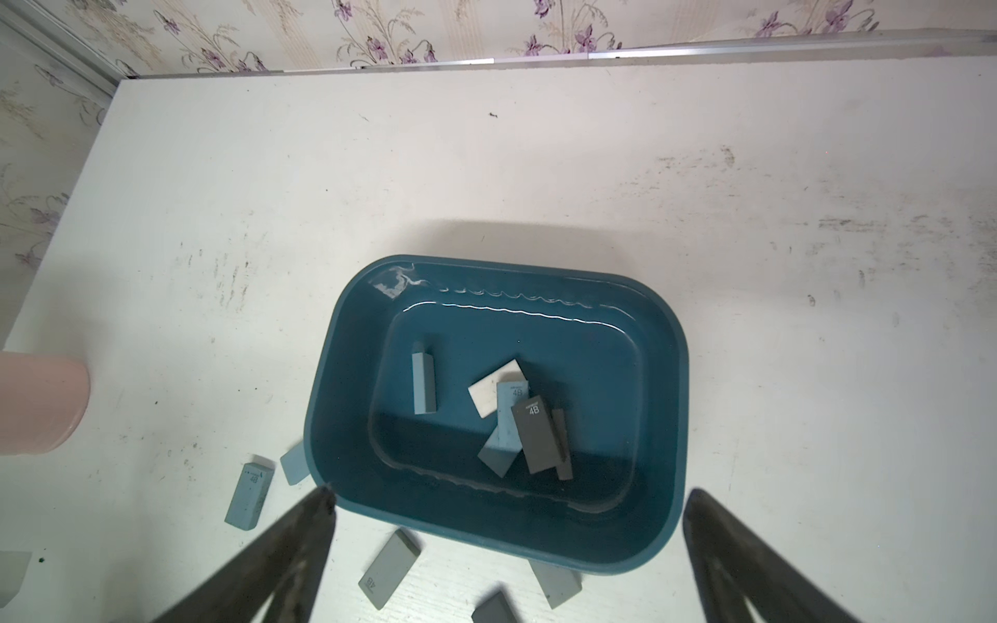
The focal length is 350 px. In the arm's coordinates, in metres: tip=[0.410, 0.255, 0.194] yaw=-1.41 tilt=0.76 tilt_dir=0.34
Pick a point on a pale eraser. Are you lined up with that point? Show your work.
Pale eraser: at (483, 390)
Spot straight below the gripper: (541, 454)
Error right in the picture ≈ -0.047 m
Error up in the picture ≈ 0.042 m
Picture right, in the arm's axes = (cos(yaw), sin(yaw)) = (cos(-1.41), sin(-1.41)) = (0.160, -0.987)
Picture up, in the arm's axes = (-sin(yaw), cos(yaw)) = (0.987, 0.160)
Move = error right × picture right + error up × picture up = -0.047 × (0.160, -0.987) + 0.042 × (0.987, 0.160) = (0.034, 0.053) m
Target = tip + move = (0.410, 0.255) + (0.034, 0.053) = (0.444, 0.308) m
Length of the move = √(0.034² + 0.053²) = 0.063 m
Lined up (within 0.02 m)? 0.063 ≥ 0.02, so no
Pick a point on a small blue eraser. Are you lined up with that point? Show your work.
Small blue eraser: at (257, 474)
Spot straight below the gripper: (541, 454)
Error right in the picture ≈ -0.246 m
Error up in the picture ≈ -0.022 m
Picture right, in the arm's axes = (cos(yaw), sin(yaw)) = (cos(-1.41), sin(-1.41)) = (0.160, -0.987)
Picture up, in the arm's axes = (-sin(yaw), cos(yaw)) = (0.987, 0.160)
Move = error right × picture right + error up × picture up = -0.246 × (0.160, -0.987) + (-0.022) × (0.987, 0.160) = (-0.061, 0.239) m
Target = tip + move = (0.410, 0.255) + (-0.061, 0.239) = (0.349, 0.494) m
Length of the move = √((-0.061)² + 0.239²) = 0.247 m
Lined up (within 0.02 m)? 0.247 ≥ 0.02, so no
